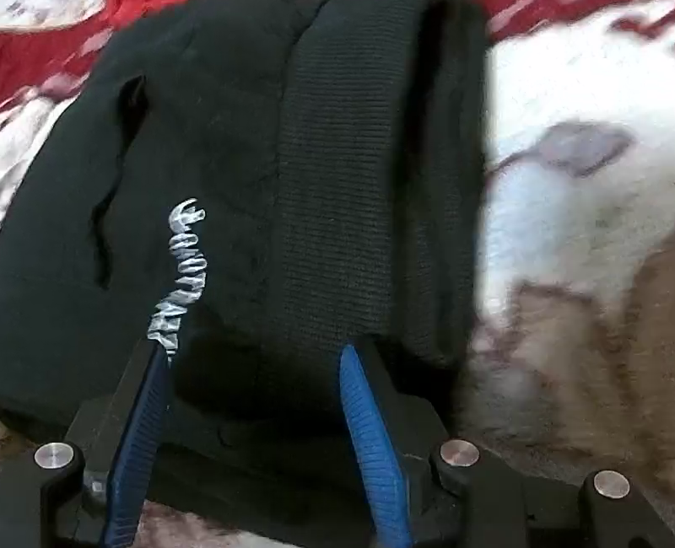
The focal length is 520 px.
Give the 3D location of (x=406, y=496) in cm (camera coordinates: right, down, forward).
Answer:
(1.2, 3.5, 7.7)

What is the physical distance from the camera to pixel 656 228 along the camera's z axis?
0.406ft

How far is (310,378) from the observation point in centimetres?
12.9

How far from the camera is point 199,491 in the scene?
14.0cm

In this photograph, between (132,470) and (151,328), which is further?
(151,328)

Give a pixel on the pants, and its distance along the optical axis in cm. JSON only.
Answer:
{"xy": [260, 150], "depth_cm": 14.4}

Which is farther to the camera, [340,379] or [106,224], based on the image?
[106,224]

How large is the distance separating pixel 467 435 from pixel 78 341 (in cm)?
11.9

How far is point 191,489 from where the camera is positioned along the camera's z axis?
0.141 metres

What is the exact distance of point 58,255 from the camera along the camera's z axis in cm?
16.5

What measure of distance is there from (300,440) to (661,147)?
13.3cm

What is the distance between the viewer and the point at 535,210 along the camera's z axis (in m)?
0.143

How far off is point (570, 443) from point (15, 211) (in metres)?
0.215

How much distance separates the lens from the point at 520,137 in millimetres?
153

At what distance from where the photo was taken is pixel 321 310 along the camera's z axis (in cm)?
13.1

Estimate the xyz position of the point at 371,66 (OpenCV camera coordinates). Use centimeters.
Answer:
(1.1, -5.7, 13.7)

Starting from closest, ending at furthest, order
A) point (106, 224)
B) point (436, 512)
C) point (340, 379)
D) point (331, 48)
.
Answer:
1. point (436, 512)
2. point (340, 379)
3. point (331, 48)
4. point (106, 224)

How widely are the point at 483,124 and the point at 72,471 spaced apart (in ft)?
0.488
